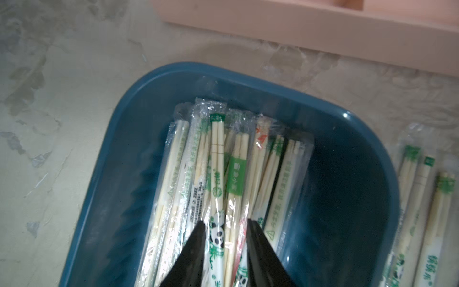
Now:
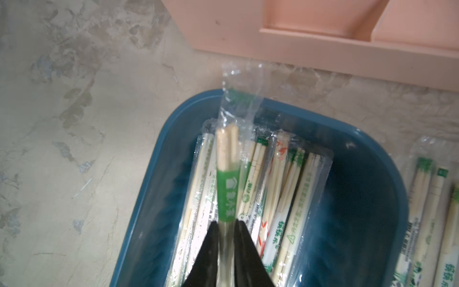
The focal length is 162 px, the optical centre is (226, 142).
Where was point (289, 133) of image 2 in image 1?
[269, 118]
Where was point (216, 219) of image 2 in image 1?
[193, 217]
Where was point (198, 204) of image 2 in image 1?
[171, 200]
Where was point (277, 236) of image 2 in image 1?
hidden
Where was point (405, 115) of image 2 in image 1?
[393, 100]
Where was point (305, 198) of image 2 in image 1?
[284, 189]
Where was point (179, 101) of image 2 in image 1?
hidden
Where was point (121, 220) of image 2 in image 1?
hidden
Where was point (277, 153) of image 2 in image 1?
[257, 142]
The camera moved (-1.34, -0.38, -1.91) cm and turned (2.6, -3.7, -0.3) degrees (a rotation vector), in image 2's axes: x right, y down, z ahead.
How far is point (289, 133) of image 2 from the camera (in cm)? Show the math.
Same point in image 1: (269, 118)
Lens distortion: small
With the camera's turn undone = (269, 118) rotated by (-2.6, 3.7, 0.3) degrees = (280, 125)
Disparity in x = 280 - 289 = -9 px, too small to triangulate
Estimated depth: about 15.0 cm
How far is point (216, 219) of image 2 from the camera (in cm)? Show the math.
Same point in image 1: (193, 217)
Lens distortion: small, but non-square pixels can throw off triangulation
Estimated depth: about 16.0 cm
